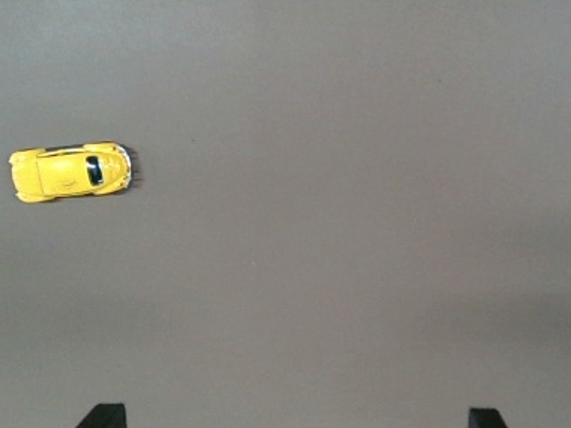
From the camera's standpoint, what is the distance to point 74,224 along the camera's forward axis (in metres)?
0.565

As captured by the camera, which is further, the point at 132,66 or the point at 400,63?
the point at 132,66

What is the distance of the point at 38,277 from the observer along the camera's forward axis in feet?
1.907

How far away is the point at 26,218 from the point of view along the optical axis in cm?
57.1

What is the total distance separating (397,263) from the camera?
0.526 metres

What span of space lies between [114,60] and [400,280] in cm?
32.2

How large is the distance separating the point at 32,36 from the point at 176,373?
13.27 inches

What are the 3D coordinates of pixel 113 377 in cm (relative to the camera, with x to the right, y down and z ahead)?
(-16.8, 16.2, 59.2)

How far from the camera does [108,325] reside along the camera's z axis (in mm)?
581

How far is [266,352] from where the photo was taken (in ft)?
1.848

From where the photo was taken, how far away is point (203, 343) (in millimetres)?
571

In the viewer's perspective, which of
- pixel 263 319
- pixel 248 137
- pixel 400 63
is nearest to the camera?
pixel 400 63

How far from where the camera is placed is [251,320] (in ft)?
1.834

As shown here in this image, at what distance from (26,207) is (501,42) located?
45.6cm

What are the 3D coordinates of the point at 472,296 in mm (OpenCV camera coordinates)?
(172, 76, 522)

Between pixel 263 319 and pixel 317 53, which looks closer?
pixel 317 53

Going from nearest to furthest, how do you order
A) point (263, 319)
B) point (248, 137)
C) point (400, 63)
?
point (400, 63)
point (248, 137)
point (263, 319)

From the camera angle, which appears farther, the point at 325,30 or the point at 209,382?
the point at 209,382

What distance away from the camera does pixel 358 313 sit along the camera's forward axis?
0.542 meters

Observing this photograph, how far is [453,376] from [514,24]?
0.323m

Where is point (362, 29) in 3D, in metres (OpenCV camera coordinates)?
(0.066, -0.157, 0.489)

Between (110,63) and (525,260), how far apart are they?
410 millimetres

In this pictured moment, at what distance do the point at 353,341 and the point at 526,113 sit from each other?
0.854ft
